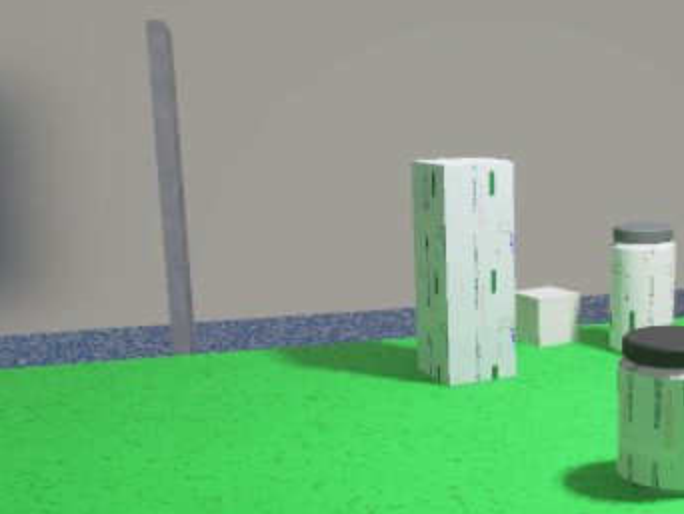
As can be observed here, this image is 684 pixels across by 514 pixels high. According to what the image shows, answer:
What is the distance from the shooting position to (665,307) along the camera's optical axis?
41.69 inches

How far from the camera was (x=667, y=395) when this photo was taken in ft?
2.23

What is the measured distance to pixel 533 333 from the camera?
114.3 cm

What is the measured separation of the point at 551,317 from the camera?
1.14 m

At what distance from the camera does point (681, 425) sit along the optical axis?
0.68m

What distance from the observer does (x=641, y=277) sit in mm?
1052

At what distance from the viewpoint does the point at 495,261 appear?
3.268 feet

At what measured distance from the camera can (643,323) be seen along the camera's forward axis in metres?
1.06

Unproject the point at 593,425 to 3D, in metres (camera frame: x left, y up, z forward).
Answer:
(-0.207, -0.139, 0.857)

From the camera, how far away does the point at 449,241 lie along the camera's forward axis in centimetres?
97.7
